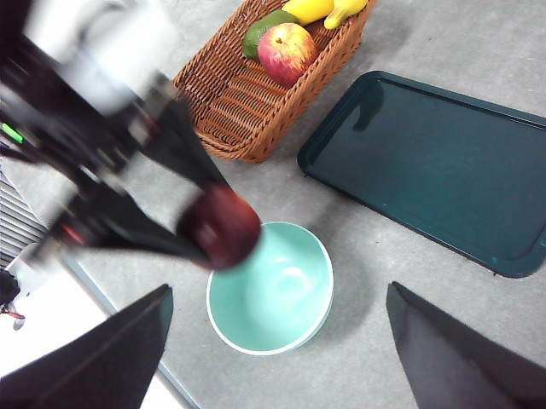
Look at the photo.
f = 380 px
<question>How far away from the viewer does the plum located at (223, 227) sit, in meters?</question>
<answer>0.231 meters</answer>
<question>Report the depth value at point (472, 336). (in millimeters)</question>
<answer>87 millimeters</answer>
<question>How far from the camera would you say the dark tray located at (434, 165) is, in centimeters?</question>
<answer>39.6 centimeters</answer>
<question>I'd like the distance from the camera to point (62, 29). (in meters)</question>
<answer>0.161 meters</answer>
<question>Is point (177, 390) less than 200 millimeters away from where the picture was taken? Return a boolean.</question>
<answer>false</answer>
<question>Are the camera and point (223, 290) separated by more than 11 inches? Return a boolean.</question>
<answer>true</answer>
